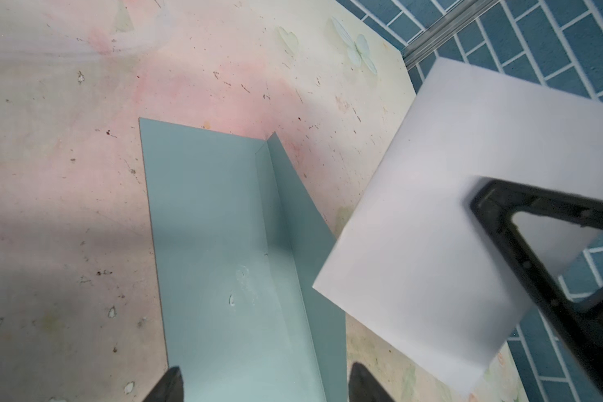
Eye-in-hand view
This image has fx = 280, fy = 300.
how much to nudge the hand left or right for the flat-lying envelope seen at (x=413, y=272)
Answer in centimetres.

7.6 centimetres right

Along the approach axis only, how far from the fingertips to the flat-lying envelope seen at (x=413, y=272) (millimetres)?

about 50 millimetres

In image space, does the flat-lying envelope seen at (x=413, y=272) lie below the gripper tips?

no

